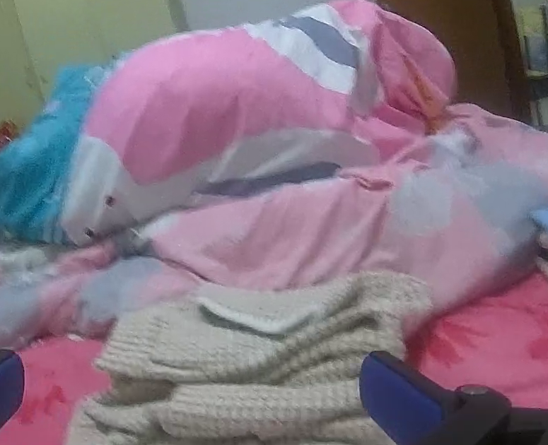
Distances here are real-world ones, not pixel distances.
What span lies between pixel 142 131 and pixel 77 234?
0.860 ft

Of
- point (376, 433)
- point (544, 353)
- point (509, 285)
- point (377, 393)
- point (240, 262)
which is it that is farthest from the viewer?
point (240, 262)

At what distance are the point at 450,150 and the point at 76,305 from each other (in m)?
0.751

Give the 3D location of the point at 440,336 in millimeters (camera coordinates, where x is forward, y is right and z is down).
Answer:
(694, 235, 155)

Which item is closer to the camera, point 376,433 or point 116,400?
point 376,433

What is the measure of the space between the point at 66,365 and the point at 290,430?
492 millimetres

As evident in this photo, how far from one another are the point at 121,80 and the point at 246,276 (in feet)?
1.534

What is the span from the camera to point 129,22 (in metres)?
2.324

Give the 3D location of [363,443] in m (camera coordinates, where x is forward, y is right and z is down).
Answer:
(0.502, 0.098, 0.224)

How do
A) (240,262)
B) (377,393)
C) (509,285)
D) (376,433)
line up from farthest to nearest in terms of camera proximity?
1. (240,262)
2. (509,285)
3. (376,433)
4. (377,393)

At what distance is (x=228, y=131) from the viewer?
91.0 cm

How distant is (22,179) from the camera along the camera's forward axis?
3.315 ft

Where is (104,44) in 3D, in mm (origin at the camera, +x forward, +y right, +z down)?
(2334, -792, -863)

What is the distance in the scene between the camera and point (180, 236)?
936 millimetres

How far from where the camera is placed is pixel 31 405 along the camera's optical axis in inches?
28.94

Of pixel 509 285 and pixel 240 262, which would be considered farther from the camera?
pixel 240 262

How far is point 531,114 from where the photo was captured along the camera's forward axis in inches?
107.00

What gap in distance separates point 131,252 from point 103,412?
41.7 centimetres

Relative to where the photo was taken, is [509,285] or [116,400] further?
[509,285]

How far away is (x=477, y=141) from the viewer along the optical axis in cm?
96.9

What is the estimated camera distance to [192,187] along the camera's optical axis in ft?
3.151

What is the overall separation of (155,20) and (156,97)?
5.357ft

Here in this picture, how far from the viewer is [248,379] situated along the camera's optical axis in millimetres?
612
